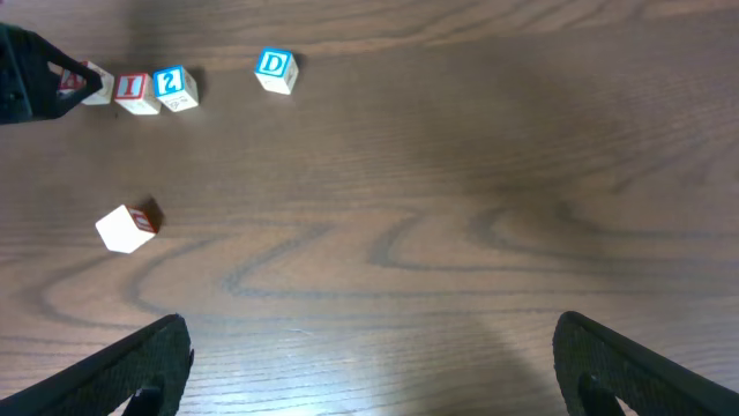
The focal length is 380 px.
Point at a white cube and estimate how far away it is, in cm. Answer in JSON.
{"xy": [124, 227], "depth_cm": 33.6}
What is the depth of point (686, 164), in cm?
34.2
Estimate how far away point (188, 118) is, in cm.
39.1
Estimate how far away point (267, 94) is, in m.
0.391
